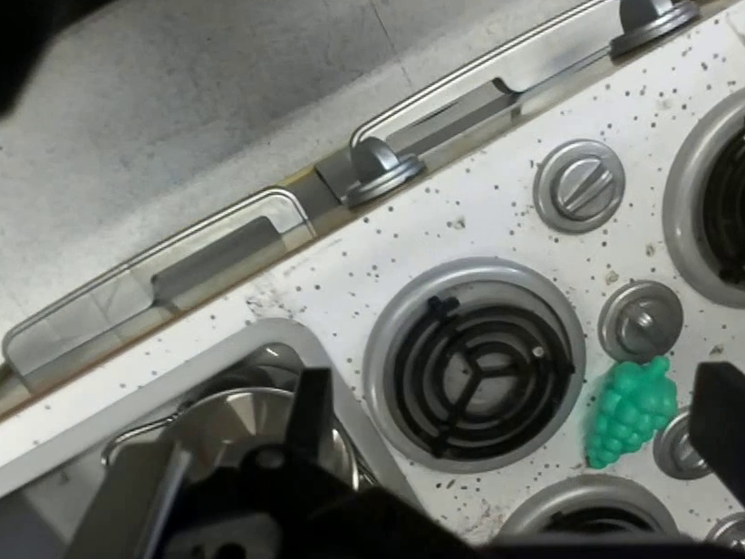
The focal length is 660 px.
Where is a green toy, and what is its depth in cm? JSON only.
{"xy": [636, 409], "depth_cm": 40.1}
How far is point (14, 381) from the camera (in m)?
0.534
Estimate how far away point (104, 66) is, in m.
0.882
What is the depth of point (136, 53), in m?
0.880
